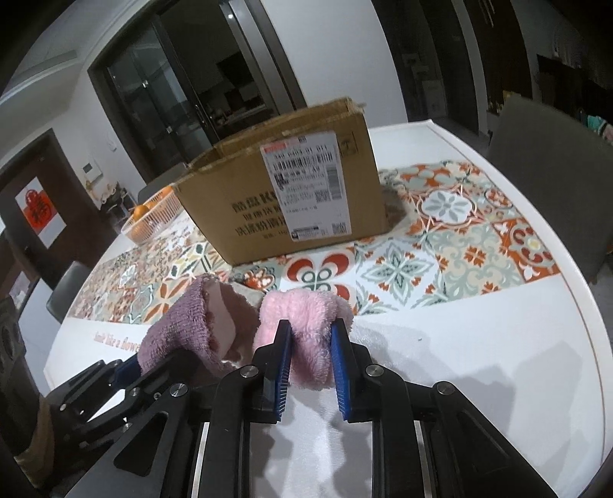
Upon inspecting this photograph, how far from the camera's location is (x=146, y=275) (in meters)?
0.450

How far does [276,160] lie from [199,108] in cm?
169.4

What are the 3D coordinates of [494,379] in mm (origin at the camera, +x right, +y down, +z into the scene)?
(147, 91, 128)

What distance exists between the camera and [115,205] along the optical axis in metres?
1.612

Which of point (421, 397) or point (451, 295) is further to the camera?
point (451, 295)

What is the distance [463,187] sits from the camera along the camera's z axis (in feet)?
0.956

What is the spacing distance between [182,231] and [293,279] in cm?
39.8

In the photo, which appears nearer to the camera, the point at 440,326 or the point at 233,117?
the point at 440,326

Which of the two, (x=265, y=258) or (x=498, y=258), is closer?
(x=498, y=258)

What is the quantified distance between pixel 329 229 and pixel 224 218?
0.421 ft

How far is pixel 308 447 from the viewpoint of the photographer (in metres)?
0.146

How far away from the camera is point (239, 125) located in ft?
9.808

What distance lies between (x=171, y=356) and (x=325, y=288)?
6.85 inches

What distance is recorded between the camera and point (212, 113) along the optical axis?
10.244 feet

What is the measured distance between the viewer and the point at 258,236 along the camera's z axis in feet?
0.956

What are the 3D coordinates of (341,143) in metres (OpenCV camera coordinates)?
(0.030, -0.113, 0.200)

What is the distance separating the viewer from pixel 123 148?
140.7 centimetres
